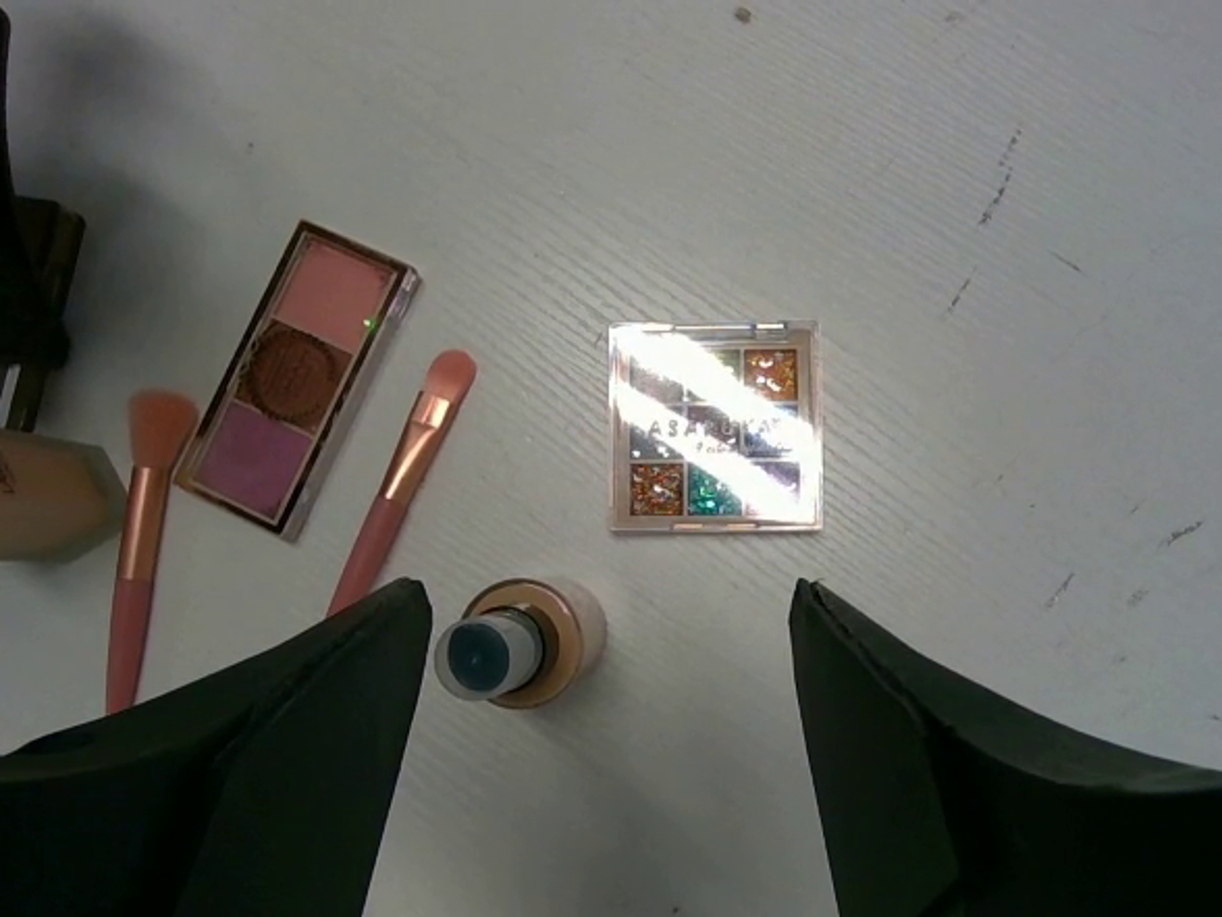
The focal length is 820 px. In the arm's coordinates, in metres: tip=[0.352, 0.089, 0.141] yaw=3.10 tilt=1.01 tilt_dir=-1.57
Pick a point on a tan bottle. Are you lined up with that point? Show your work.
Tan bottle: pixel (48, 493)
Spot straight below the gripper: (651, 605)
Offset right in the picture ≈ -0.190 m
Offset up in the picture ≈ 0.032 m
Picture right, in the arm's axes = (cos(yaw), sin(yaw)) = (cos(3.10), sin(3.10)) = (-0.999, 0.042)
Picture up, in the arm's axes = (-sin(yaw), cos(yaw)) = (-0.042, -0.999)
Move = offset right × picture right + offset up × picture up = -0.190 × (-0.999, 0.042) + 0.032 × (-0.042, -0.999) = (0.188, -0.040) m
Goal = tip + move = (0.352, 0.089) + (0.188, -0.040) = (0.540, 0.049) m
Distance to move = √(0.188² + (-0.040)²) = 0.192 m
Lined up (within 0.02 m)? 0.192 ≥ 0.02, so no
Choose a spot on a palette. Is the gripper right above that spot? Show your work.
Palette: pixel (713, 404)
Spot straight below the gripper: (651, 605)
Offset right in the picture ≈ 0.021 m
Offset up in the picture ≈ 0.068 m
Picture right, in the arm's axes = (cos(yaw), sin(yaw)) = (cos(3.10), sin(3.10)) = (-0.999, 0.042)
Picture up, in the arm's axes = (-sin(yaw), cos(yaw)) = (-0.042, -0.999)
Move = offset right × picture right + offset up × picture up = 0.021 × (-0.999, 0.042) + 0.068 × (-0.042, -0.999) = (-0.024, -0.067) m
Goal = tip + move = (0.352, 0.089) + (-0.024, -0.067) = (0.328, 0.022) m
Distance to move = √((-0.024)² + (-0.067)²) = 0.071 m
Lined up (within 0.02 m)? 0.071 ≥ 0.02, so no
